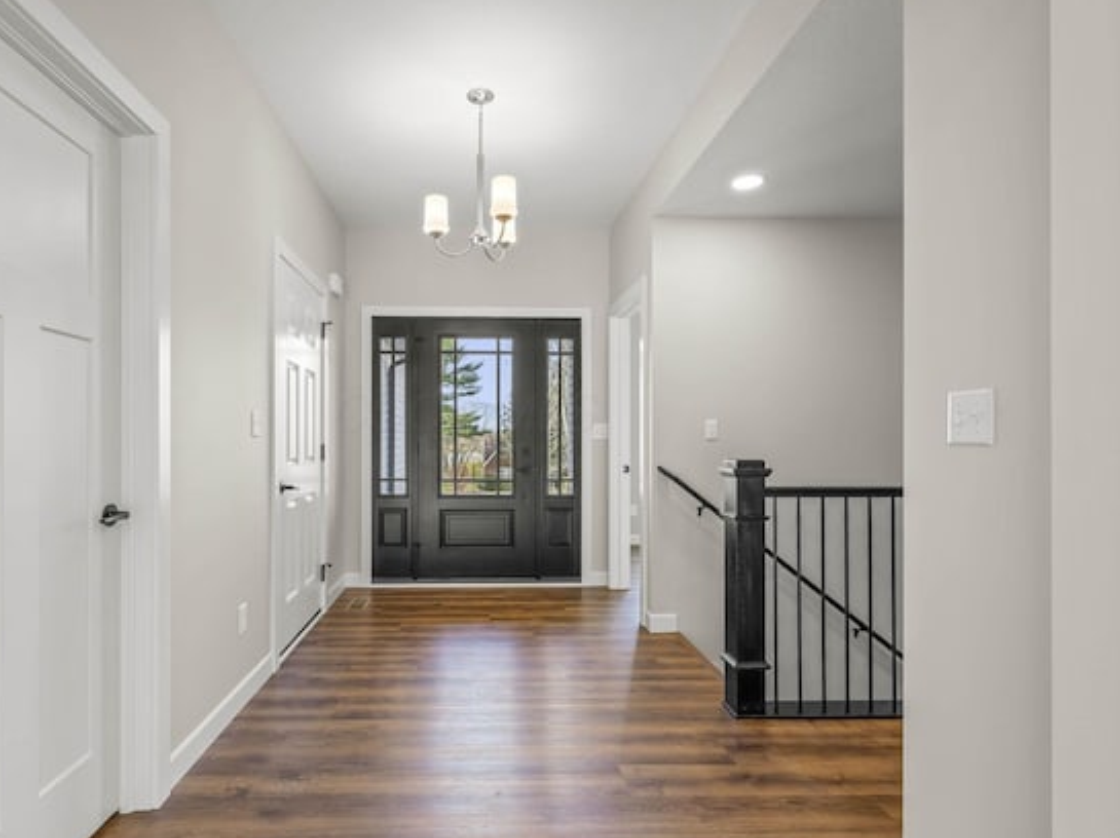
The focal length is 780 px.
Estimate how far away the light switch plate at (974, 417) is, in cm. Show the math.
Edges: (971, 389), (971, 445)
Real size ≈ 11.4 cm
Size in the image = 445 − 389 = 56 px
Depth = focal length × real size / size in the image = 780 × 11.4 / 56 = 158.8 cm
